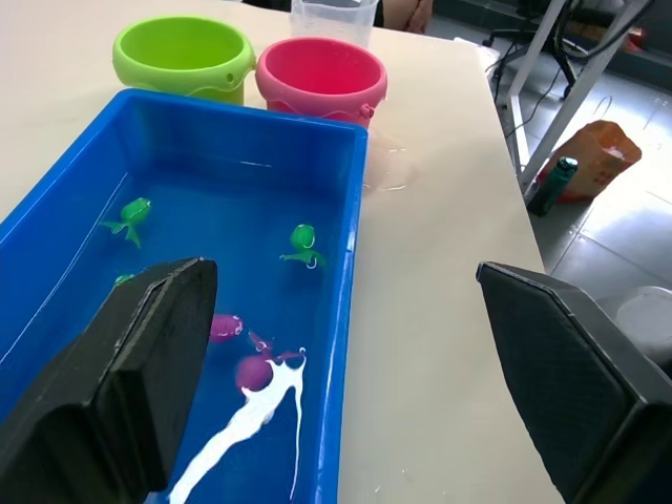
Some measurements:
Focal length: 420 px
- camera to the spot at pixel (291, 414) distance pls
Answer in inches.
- It's about 9.1 inches away.
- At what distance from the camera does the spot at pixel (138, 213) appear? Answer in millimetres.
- I'd estimate 298 millimetres.
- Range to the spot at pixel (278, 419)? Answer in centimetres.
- I'd estimate 22.7 centimetres.
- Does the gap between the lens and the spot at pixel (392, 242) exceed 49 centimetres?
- No.
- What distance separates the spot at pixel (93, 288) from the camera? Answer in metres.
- 0.260 metres or so.
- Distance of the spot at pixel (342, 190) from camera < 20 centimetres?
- No.
